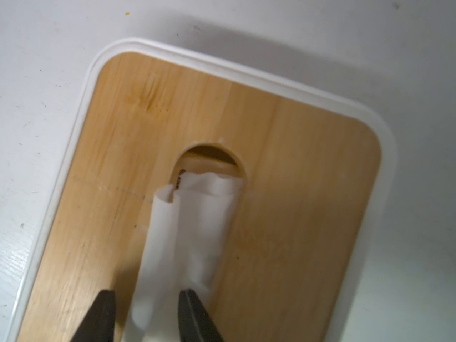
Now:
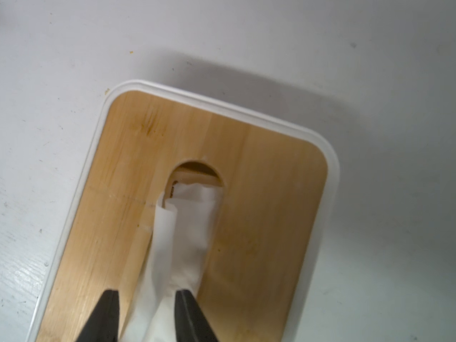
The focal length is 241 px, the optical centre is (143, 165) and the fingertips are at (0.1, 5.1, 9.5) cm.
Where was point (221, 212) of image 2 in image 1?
[241, 210]
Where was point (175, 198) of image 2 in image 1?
[182, 189]
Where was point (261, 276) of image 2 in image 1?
[291, 291]
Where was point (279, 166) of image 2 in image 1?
[318, 150]
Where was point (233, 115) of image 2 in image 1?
[259, 84]
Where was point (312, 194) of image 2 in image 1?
[359, 188]
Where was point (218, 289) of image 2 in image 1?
[236, 306]
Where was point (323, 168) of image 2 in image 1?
[375, 154]
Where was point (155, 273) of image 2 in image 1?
[155, 283]
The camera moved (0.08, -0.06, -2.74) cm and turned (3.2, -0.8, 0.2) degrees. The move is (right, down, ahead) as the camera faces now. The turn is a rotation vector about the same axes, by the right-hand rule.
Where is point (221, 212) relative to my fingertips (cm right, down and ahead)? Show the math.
In image 1: (241, 210)
Lens distortion: small
Without the rotation = (241, 210) rotated by (-3.2, 0.8, -0.2) degrees = (246, 224)
Disparity in x = 246 - 221 = 25 px
Pixels from centre = 246 - 143 = 103 px
Depth = (focal length × move right - pixels from centre × move ahead) / disparity = (241 × 0.08 - 103 × (-2.74)) / 25 = (19.28 - (-282.22)) / 25 = 301.5 / 25 = 12.1 cm
Right of the camera = (x - centre x) × depth / focal length = (221 - 143) × 12.1 / 241 = 3.9 cm
Down from the camera = (y - centre y) × depth / focal length = (212 - 165) × 12.1 / 241 = 2.4 cm
From the fingertips = (right, down, depth) - fingertips = (3.9, 2.4, 12.1) - (0.1, 5.1, 9.5) = (3.8, -2.7, 2.6) cm
Would the fingertips close on that exact spot? no
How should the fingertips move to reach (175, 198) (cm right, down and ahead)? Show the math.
In image 1: (182, 189)
Lens distortion: small
Without the rotation = (182, 189) rotated by (-3.2, 0.8, -0.2) degrees = (186, 203)
Disparity in x = 186 - 175 = 11 px
Pixels from centre = 186 - 143 = 43 px
Depth = (focal length × move right - pixels from centre × move ahead) / disparity = (241 × 0.08 - 43 × (-2.74)) / 11 = (19.28 - (-117.82)) / 11 = 137.1 / 11 = 12.5 cm
Right of the camera = (x - centre x) × depth / focal length = (175 - 143) × 12.5 / 241 = 1.7 cm
Down from the camera = (y - centre y) × depth / focal length = (198 - 165) × 12.5 / 241 = 1.7 cm
From the fingertips = (right, down, depth) - fingertips = (1.7, 1.7, 12.5) - (0.1, 5.1, 9.5) = (1.6, -3.4, 3.0) cm
Would the fingertips close on that exact spot? no
